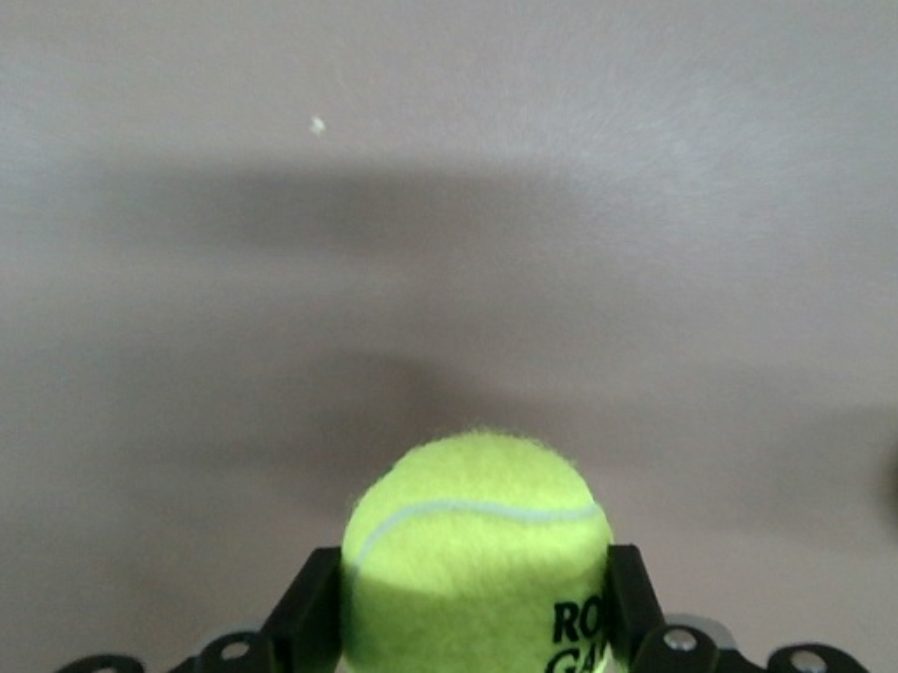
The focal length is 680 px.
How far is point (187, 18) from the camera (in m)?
0.239
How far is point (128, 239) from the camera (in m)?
0.255
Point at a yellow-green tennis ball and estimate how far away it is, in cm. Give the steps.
Position in the image: (475, 550)
Edges: (344, 588), (602, 588)
Apparent size = 602 - 344 = 258 px
Actual size ≈ 5.3 cm
Depth = focal length × actual size / apparent size = 680 × 5.3 / 258 = 14.0 cm
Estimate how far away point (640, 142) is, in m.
0.248
